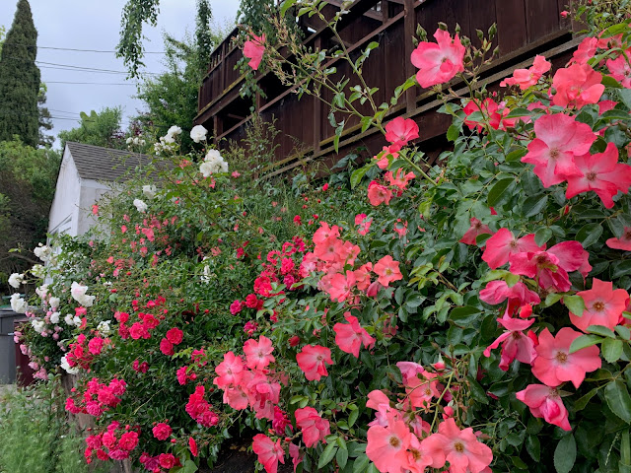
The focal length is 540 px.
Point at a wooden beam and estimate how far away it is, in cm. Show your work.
Position in the image: (416, 111)
Edge pixels: (265, 176), (582, 37)
Apparent size = √((582 - 265)² + (176 - 37)²) = 346 px
True size ≈ 270.9 cm
Distance from the camera = focal length × true size / apparent size = 540 × 270.9 / 346 = 422.8 cm
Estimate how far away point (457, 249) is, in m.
2.628
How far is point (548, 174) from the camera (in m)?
2.419
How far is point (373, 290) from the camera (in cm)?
272.1
